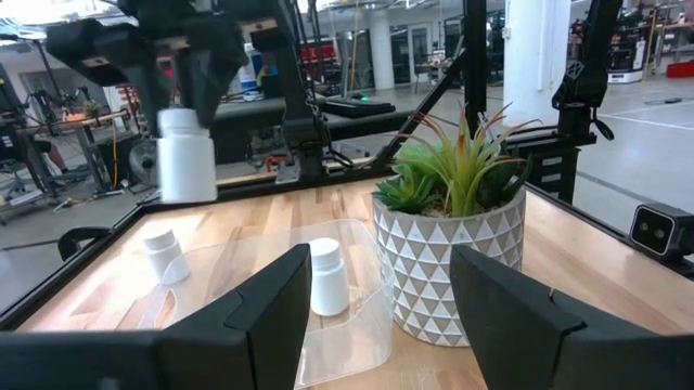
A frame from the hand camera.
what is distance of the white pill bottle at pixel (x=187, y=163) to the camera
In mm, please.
About 268 mm from the camera.
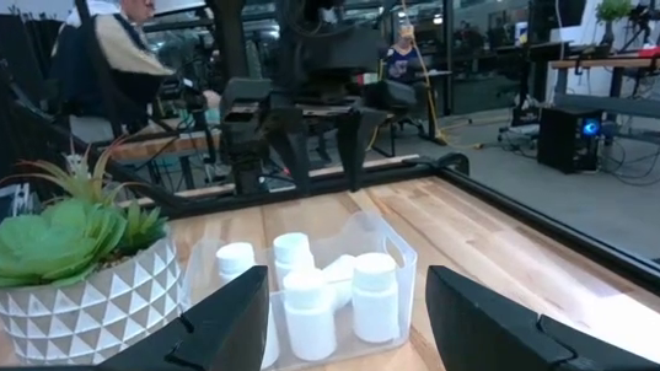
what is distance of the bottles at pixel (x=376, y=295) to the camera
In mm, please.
About 316 mm from the camera.
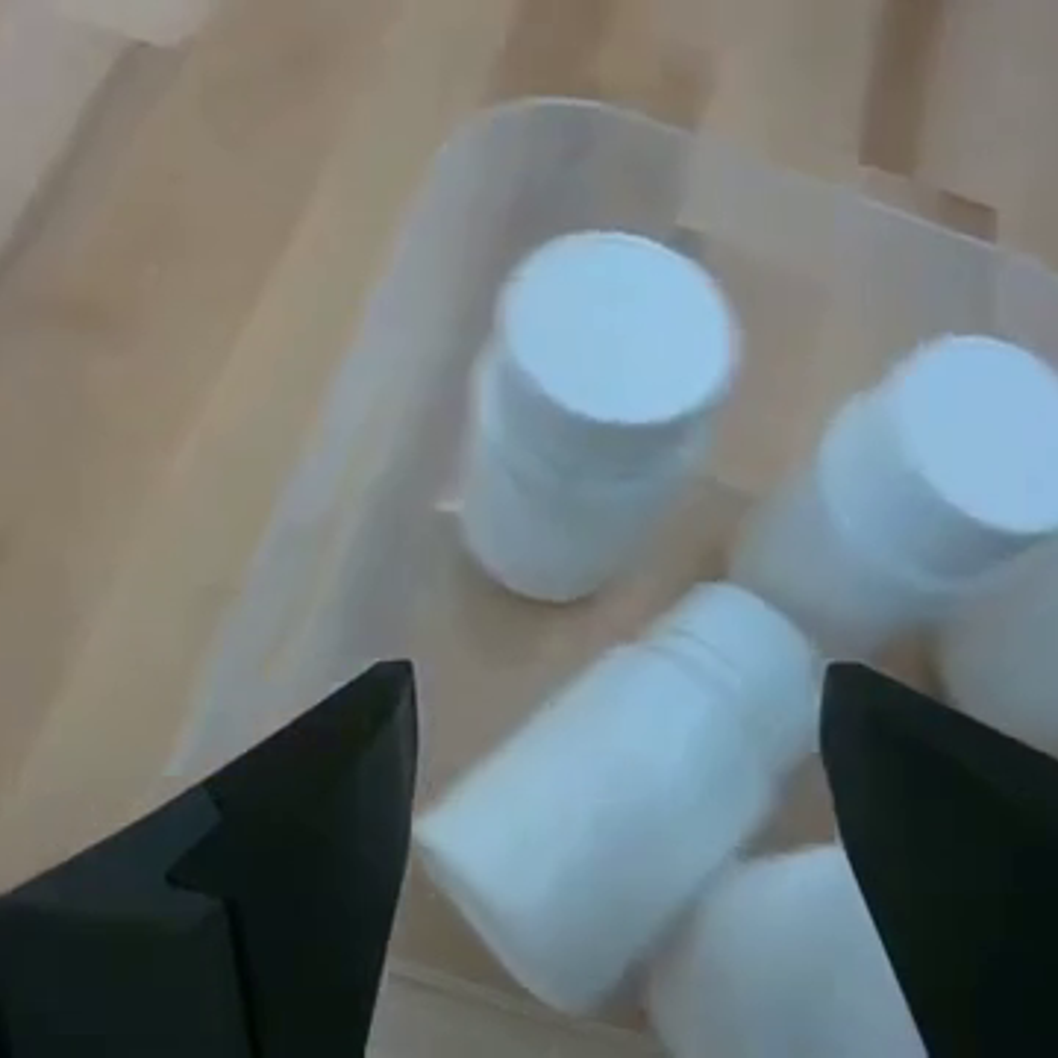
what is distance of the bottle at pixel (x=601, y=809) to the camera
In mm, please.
About 149 mm from the camera.
